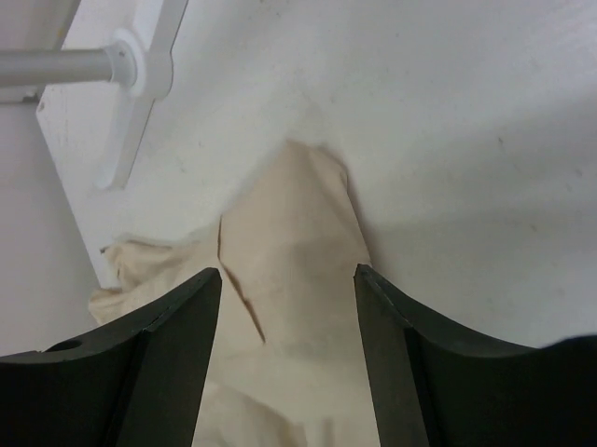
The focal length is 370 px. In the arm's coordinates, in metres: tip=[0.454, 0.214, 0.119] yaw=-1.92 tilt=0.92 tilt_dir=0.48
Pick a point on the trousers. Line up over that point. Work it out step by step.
Trousers: pixel (298, 205)
Going straight down, the gripper lands at: (395, 226)
Gap right in the image ≈ -0.041 m
Gap up in the image ≈ 0.012 m
Image right, in the arm's axes = (cos(yaw), sin(yaw)) = (cos(-1.92), sin(-1.92)) = (-0.342, -0.940)
Image up, in the arm's axes = (-sin(yaw), cos(yaw)) = (0.940, -0.342)
Move = gap right × image right + gap up × image up = -0.041 × (-0.342, -0.940) + 0.012 × (0.940, -0.342) = (0.025, 0.034) m
Goal = tip + move = (0.454, 0.214) + (0.025, 0.034) = (0.479, 0.248) m
Length of the move = √(0.025² + 0.034²) = 0.042 m
Lined up before the move (within 0.02 m)? 0.042 ≥ 0.02, so no
